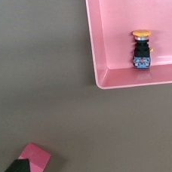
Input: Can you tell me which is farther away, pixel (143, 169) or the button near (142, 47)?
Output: pixel (143, 169)
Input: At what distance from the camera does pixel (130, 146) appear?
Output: 69.4cm
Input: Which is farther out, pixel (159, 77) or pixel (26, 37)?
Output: pixel (26, 37)
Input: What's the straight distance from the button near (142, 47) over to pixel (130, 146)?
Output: 24.2cm
